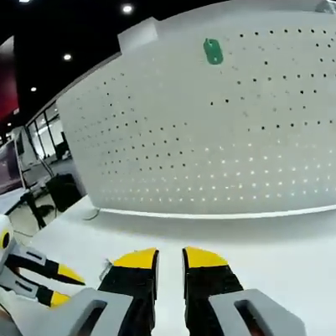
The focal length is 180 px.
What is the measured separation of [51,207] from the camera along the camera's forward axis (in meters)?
2.697

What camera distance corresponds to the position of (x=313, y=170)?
236 millimetres

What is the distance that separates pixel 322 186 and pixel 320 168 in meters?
0.040

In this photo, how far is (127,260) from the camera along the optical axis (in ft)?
0.264

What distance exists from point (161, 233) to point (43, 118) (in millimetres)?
6137

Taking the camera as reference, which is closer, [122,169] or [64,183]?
[122,169]

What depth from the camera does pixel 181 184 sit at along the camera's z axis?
361 millimetres

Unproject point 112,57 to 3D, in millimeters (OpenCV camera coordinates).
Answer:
(-1256, -2486, 3286)

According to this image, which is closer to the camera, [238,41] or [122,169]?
[238,41]

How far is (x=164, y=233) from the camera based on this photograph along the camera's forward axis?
0.360 metres

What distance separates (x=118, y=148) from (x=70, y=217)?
0.339 meters

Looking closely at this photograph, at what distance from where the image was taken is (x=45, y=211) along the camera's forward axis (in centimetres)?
257.8

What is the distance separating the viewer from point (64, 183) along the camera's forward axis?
7.496ft

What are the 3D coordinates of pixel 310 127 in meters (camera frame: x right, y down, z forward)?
(0.231, -0.065, 0.213)

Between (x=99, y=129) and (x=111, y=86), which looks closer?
(x=111, y=86)

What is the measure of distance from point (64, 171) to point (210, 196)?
8.531 feet

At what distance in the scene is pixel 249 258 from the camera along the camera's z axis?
0.234 m
